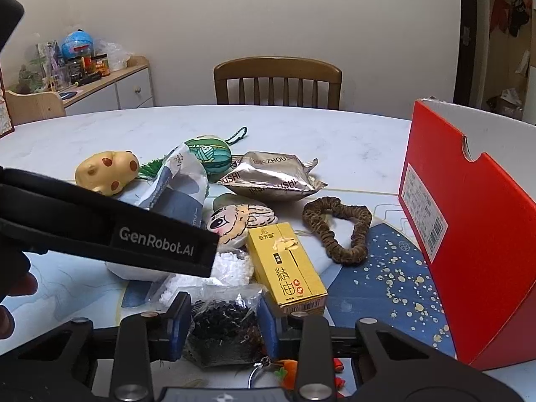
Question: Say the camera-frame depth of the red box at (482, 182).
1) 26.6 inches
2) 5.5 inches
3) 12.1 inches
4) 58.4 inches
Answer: 2

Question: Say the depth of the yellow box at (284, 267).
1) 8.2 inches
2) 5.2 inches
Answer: 1

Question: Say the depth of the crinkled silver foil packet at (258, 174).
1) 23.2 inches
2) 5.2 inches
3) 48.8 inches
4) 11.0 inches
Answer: 4

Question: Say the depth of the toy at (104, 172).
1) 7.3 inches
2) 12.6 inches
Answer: 2

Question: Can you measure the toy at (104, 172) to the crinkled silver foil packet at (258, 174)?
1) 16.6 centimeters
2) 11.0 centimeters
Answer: 1

